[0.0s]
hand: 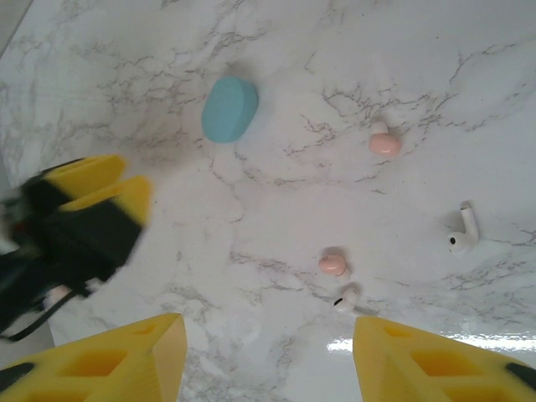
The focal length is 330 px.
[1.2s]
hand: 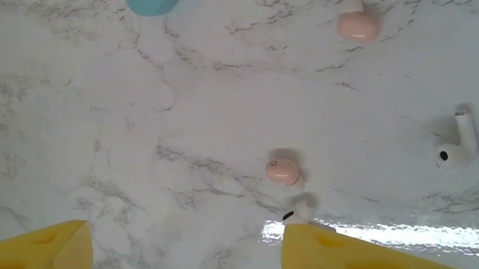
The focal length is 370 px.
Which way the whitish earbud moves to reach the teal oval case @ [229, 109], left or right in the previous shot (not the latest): left.
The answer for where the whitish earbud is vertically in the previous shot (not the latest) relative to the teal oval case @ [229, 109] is down.
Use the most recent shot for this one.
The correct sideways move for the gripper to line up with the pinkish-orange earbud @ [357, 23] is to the right.
